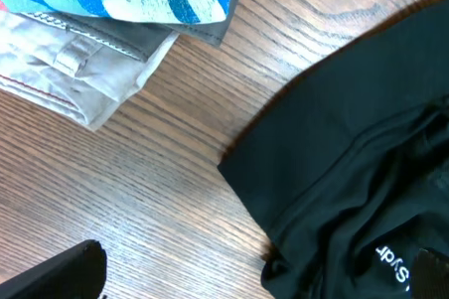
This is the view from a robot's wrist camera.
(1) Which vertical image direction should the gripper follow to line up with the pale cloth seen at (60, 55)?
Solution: up
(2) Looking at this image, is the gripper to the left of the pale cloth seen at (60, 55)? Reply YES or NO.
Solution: NO
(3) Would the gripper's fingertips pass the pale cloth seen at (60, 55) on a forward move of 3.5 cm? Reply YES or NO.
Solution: NO
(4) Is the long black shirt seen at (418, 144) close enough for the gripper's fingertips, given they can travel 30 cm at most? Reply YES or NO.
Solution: YES
